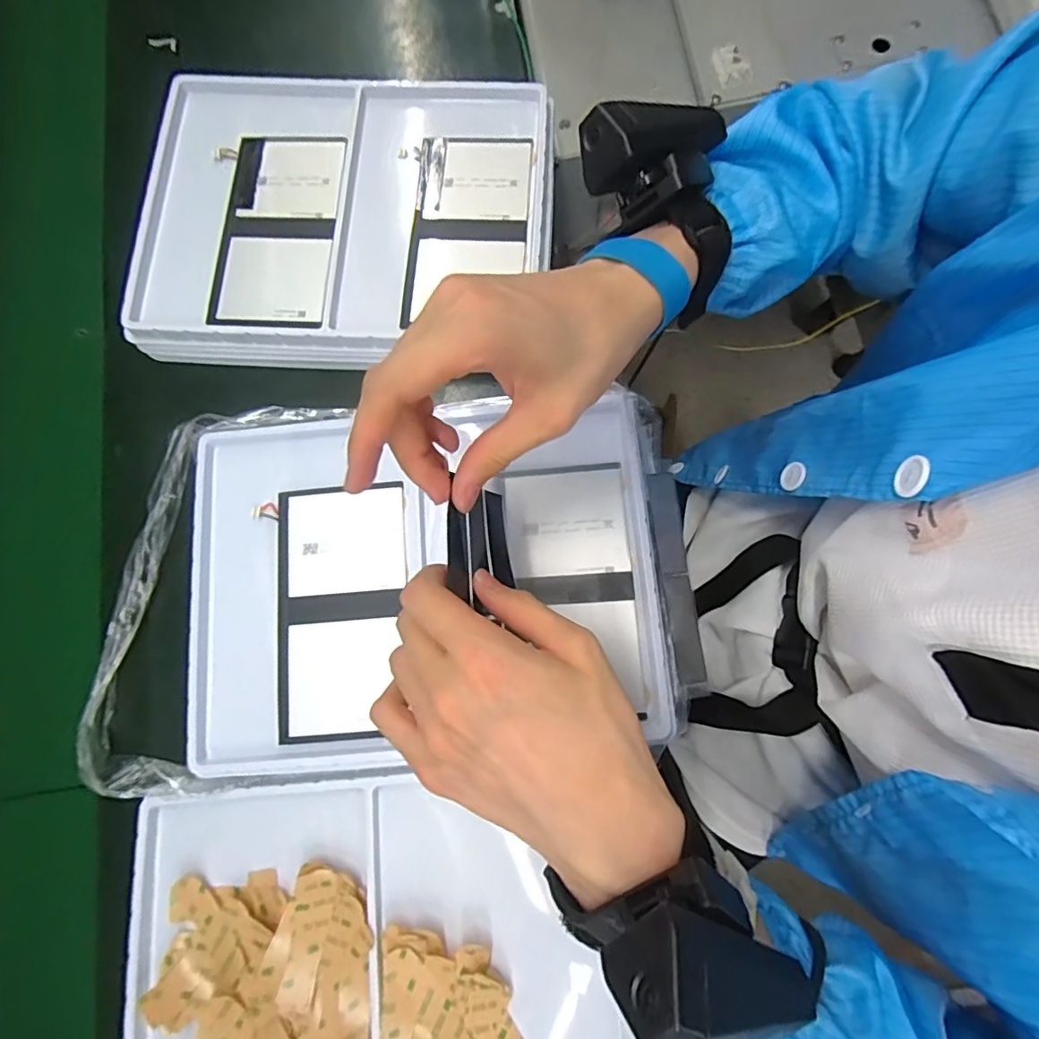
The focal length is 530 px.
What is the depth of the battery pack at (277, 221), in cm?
43.0
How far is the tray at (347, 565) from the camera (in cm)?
37.6
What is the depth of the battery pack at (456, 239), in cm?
42.9
